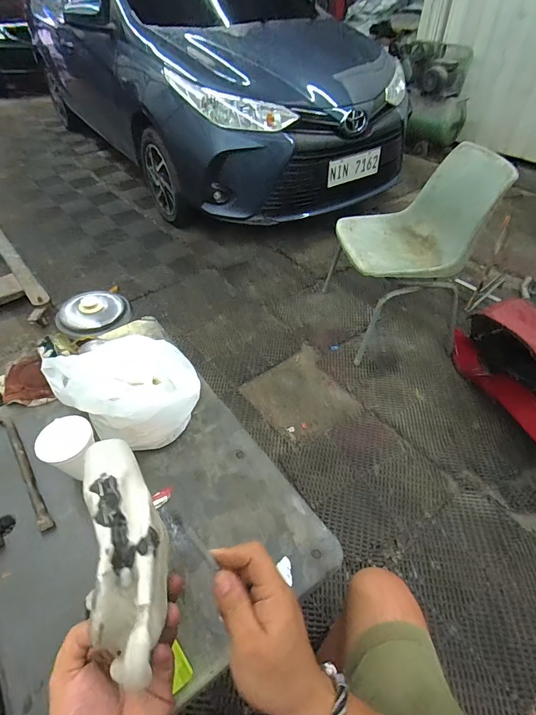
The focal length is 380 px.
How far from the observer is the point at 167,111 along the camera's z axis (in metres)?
2.171

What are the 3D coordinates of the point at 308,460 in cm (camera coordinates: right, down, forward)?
(14.2, 35.5, 131.6)

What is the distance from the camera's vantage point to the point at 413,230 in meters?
1.638

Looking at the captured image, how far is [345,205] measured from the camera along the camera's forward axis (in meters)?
2.324

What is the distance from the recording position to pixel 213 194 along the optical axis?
2.111m

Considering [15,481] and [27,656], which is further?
[15,481]

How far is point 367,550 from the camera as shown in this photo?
113.2 cm

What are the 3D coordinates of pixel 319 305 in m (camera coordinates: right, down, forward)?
(0.264, -0.269, 1.950)

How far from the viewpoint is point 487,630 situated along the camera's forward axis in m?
1.009

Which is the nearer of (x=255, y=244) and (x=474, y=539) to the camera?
(x=474, y=539)

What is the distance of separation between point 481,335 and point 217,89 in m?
1.854

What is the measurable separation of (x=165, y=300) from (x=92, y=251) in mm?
824

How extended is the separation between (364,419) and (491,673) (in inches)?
30.04

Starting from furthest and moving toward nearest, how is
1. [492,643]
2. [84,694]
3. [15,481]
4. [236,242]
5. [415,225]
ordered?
[236,242], [415,225], [492,643], [15,481], [84,694]

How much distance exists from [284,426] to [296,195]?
1343 mm

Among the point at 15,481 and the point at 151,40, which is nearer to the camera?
the point at 15,481

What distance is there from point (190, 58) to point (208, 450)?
231.0 centimetres

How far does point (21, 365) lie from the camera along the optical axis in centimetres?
77.4

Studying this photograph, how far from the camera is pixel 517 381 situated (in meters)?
1.431

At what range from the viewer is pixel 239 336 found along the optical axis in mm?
1771

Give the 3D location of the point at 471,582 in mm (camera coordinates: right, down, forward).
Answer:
(586, 646, 1092)

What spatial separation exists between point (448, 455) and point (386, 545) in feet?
1.359

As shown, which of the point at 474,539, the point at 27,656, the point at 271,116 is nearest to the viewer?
the point at 27,656
